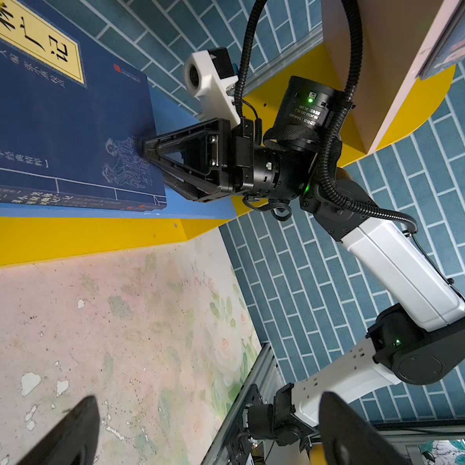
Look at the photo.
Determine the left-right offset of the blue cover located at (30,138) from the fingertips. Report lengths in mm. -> Something like 107 millimetres to the left.
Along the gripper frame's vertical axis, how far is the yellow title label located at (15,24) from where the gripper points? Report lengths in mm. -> Move 134 millimetres up.
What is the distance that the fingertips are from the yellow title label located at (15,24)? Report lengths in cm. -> Approximately 22.7 centimetres.
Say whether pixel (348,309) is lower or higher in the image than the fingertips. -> Pixel (348,309) is higher in the image.
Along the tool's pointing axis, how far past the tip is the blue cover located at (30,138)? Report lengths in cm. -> I'd say 11.3 centimetres.
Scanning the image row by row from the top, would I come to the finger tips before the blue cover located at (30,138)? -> No.
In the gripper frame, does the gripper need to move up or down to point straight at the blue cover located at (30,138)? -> Shift up.
